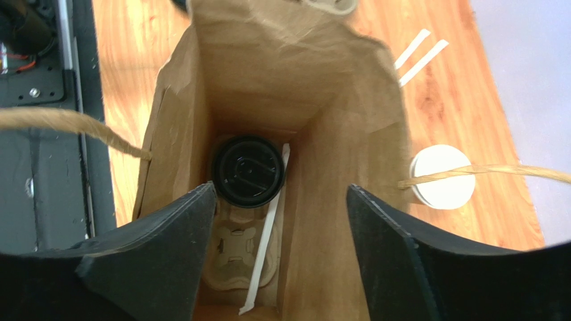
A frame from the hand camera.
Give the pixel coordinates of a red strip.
I don't see a red strip.
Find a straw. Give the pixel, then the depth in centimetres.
(259, 257), 41.3 cm
